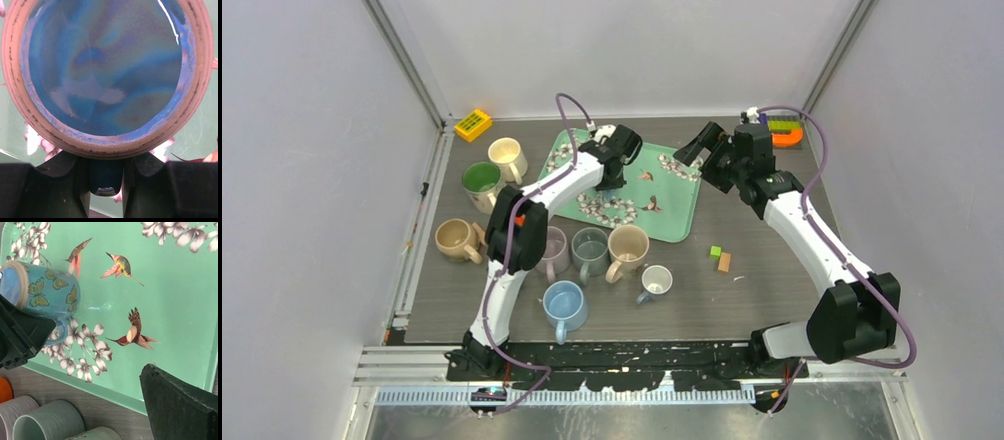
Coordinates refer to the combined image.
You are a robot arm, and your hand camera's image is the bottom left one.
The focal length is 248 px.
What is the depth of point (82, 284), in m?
0.41
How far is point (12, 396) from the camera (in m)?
0.56
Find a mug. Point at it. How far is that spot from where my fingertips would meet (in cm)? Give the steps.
Where the fingertips would meet: at (67, 369), depth ≈ 14.9 cm
Mug: at (42, 294), depth ≈ 35.0 cm
Forward = object depth - fingertip depth = 35.0 - 14.9 = 20.1 cm
Right of the fingertips ≈ -4.0 cm
Down from the fingertips ≈ -8.2 cm
Distance = √(forward² + right² + down²) = √(20.1² + (-4.0)² + (-8.2)²) = 22.1 cm
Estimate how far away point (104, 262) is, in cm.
38.0
